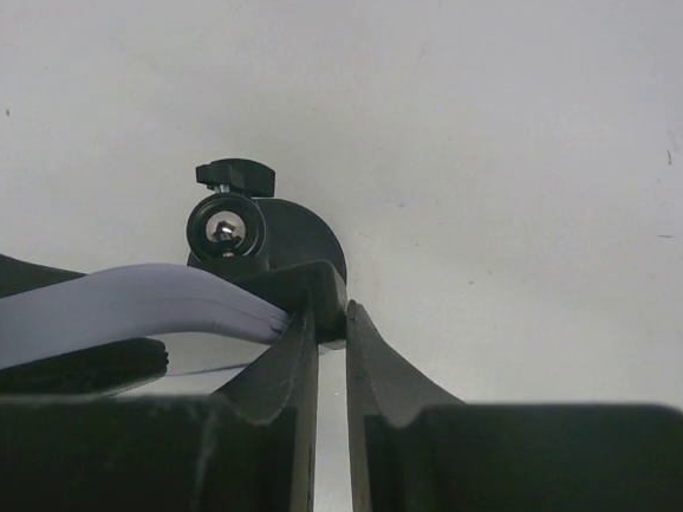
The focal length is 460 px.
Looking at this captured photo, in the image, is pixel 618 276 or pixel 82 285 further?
pixel 618 276

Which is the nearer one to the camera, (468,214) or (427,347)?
(427,347)

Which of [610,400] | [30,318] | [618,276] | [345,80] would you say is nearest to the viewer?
[30,318]

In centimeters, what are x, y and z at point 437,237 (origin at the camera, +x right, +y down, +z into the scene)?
(7.2, -1.4, 34.7)

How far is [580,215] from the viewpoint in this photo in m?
0.356

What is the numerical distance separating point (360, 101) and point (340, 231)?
11.1 cm

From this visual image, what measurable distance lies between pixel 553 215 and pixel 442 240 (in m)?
0.090

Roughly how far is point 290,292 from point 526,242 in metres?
0.264

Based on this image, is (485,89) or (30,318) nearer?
(30,318)

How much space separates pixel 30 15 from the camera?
15.00 inches

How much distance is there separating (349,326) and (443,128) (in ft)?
0.941

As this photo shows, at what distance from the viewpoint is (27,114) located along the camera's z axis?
358 millimetres

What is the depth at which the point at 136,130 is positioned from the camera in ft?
1.176

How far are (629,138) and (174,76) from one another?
0.373 metres

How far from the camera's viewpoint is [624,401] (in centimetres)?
32.3

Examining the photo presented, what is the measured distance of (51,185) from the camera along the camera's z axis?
13.56 inches

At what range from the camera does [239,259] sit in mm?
148

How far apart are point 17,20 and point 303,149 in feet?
0.874

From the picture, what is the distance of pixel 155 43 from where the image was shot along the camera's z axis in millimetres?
379

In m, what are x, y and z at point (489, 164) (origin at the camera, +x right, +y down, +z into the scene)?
(0.117, -0.071, 0.364)

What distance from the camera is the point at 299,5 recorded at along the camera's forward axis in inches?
15.52

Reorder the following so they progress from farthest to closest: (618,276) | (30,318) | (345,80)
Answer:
(345,80)
(618,276)
(30,318)

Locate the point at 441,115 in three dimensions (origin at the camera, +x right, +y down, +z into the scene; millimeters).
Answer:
(80, -113, 373)
